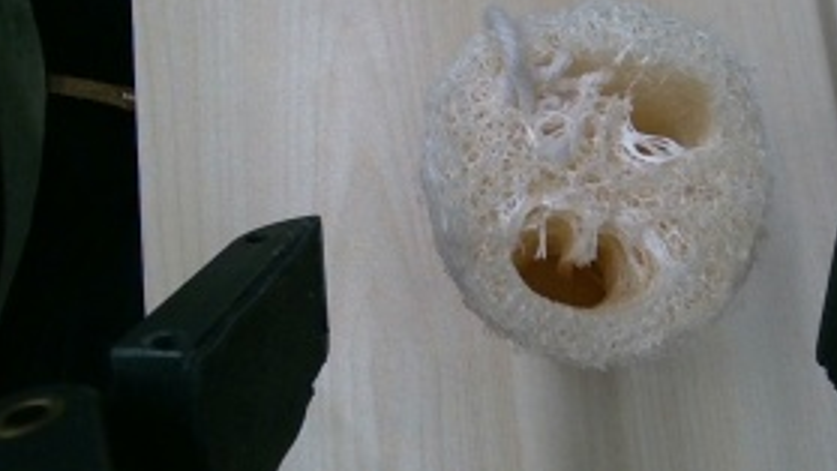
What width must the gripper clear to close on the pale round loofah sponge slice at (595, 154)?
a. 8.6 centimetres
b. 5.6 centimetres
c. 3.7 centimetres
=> b
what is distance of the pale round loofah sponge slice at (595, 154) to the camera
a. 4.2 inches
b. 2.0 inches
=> a
